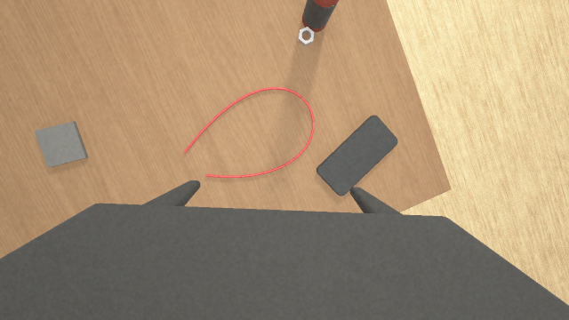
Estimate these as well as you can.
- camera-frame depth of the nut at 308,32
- Around 42 cm
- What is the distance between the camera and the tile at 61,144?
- Around 41 cm
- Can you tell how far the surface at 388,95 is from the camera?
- Around 45 cm
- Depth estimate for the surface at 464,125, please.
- Around 140 cm
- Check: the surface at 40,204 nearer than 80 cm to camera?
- Yes
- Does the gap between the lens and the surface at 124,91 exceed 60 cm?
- No
